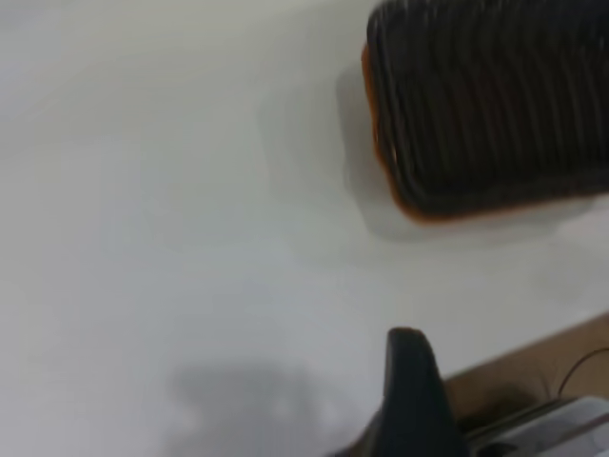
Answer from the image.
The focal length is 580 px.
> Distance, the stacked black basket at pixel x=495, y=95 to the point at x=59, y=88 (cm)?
around 44.2 centimeters
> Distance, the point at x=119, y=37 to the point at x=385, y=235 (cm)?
around 35.8 centimeters
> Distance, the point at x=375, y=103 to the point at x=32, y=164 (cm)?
around 35.2 centimeters
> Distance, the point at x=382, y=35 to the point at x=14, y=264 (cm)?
around 41.0 centimeters
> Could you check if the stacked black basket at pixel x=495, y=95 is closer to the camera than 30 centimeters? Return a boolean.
false
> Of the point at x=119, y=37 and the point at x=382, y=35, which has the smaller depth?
the point at x=382, y=35
